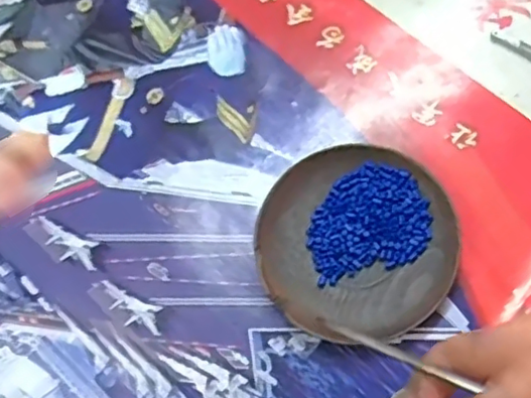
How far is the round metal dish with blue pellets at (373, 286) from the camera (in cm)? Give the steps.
Edges: (253, 243), (460, 243)
Physical size ~ 12.2 cm
Size in the image = 460 - 253 = 207 px
Focal length ~ 610 px
Distance from the camera = focal length * physical size / size in the image = 610 * 12.2 / 207 = 36.0 cm
